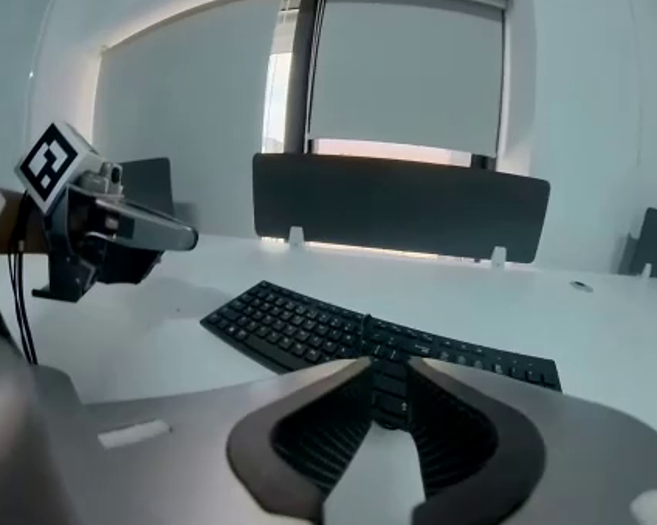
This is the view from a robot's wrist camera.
Question: Quick one: depth of the keyboard at pixel (350, 332)? Use cm.
Answer: 28.4cm

Question: Say how much deeper the spot at (468, 84) sits than the spot at (572, 89). Use cm.
Answer: 24.7cm

Question: Tell me the distance between the camera and the spot at (388, 129). Use cm.
Answer: 71.5cm

